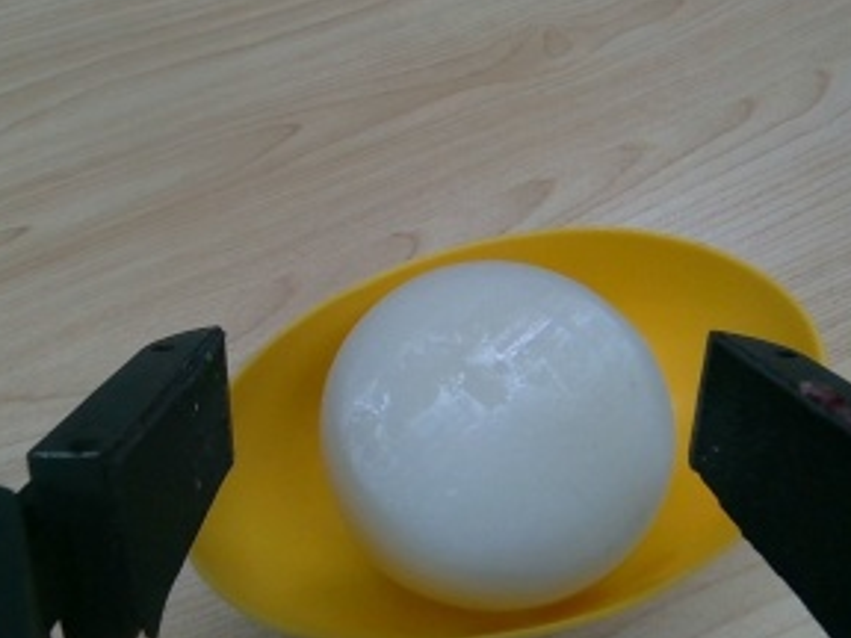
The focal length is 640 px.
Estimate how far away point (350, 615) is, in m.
0.118
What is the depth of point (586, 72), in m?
0.239
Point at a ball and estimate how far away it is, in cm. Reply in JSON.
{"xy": [497, 429], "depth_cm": 11.0}
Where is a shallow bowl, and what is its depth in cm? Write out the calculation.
Pixel: (719, 293)
Edges: (466, 247), (543, 629)
Apparent size = sqrt((543 - 466)**2 + (629 - 247)**2) = 390 px
True size ~ 7.6 cm
Distance = focal length * true size / apparent size = 640 * 7.6 / 390 = 12.5 cm
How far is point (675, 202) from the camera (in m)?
0.210
